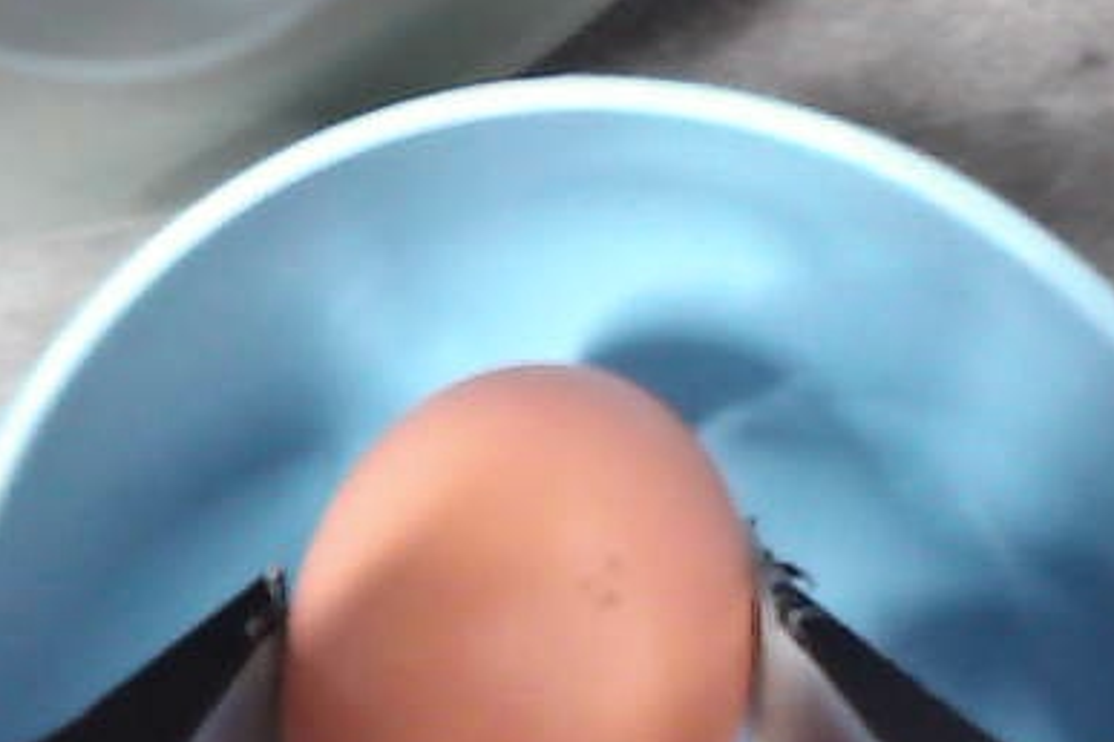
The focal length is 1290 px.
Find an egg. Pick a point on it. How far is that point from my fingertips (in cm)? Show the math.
Where the fingertips would meet: pixel (520, 605), depth ≈ 13.4 cm
Egg: pixel (519, 619), depth ≈ 10.5 cm
Ahead = object depth - fingertip depth = 10.5 - 13.4 = -2.9 cm
Right of the fingertips ≈ 0.0 cm
Down from the fingertips ≈ -0.5 cm
Straight-line distance = √(ahead² + right² + down²) = √((-2.9)² + 0.0² + (-0.5)²) = 2.9 cm
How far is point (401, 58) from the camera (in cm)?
12.5
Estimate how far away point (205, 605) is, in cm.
15.8
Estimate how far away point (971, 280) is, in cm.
11.5
